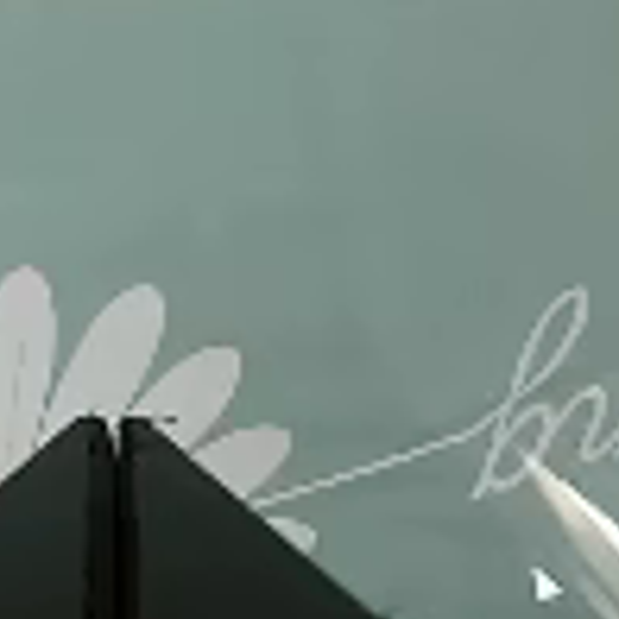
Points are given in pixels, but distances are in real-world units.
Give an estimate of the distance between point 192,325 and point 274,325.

15 mm

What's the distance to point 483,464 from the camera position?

301 mm

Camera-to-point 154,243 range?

268 mm

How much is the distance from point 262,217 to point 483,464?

69 mm

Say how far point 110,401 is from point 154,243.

30 mm

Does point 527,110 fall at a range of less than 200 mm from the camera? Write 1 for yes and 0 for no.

0

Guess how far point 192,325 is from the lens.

274 mm

